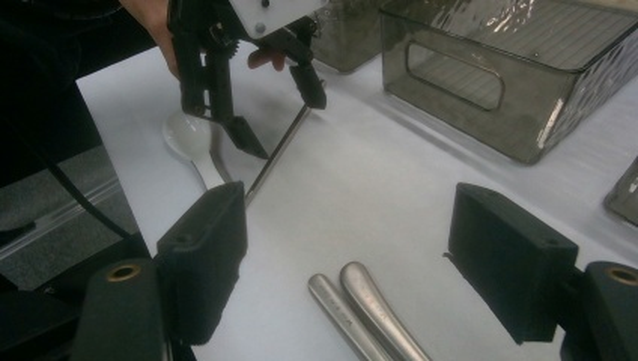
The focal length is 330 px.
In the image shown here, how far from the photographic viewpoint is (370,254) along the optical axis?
209 mm

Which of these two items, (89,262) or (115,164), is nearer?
(115,164)

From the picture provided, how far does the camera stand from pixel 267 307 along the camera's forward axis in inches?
7.76

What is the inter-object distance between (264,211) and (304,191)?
3.4cm

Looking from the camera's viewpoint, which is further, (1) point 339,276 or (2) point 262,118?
(2) point 262,118

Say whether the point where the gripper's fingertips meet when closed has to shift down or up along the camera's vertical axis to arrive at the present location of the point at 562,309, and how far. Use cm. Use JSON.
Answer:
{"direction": "down", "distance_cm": 2.1}

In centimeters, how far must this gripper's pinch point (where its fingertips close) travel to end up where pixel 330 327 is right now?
10.5

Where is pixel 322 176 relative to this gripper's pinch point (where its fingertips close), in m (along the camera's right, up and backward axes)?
(-0.005, 0.010, -0.146)

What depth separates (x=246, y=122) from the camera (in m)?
0.25

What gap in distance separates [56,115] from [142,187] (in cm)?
114.6

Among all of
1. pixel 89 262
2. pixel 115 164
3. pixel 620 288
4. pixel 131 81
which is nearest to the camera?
pixel 620 288

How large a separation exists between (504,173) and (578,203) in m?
0.05

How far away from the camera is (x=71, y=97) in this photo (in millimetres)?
1104

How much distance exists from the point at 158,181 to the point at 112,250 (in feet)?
0.44

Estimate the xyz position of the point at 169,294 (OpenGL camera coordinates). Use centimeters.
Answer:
(-3.0, -2.3, -6.6)

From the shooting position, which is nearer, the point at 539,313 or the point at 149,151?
the point at 539,313

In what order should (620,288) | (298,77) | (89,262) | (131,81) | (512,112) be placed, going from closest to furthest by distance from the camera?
(620,288) → (512,112) → (298,77) → (89,262) → (131,81)

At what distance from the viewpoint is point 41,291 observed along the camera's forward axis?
1.053 feet

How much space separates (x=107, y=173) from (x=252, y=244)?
128.9cm

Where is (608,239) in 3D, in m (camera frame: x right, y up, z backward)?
(0.170, -0.035, -0.190)

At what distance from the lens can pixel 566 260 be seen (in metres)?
0.07

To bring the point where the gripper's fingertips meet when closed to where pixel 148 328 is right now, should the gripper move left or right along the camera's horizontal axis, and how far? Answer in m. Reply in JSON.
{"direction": "left", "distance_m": 0.035}

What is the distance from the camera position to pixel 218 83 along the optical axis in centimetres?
22.9

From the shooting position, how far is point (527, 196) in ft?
0.71

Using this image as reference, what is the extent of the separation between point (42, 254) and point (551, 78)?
1.39 m

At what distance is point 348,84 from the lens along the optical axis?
1.090 feet

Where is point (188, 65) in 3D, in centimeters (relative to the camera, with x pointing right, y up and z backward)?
(-8.6, 7.7, -21.7)
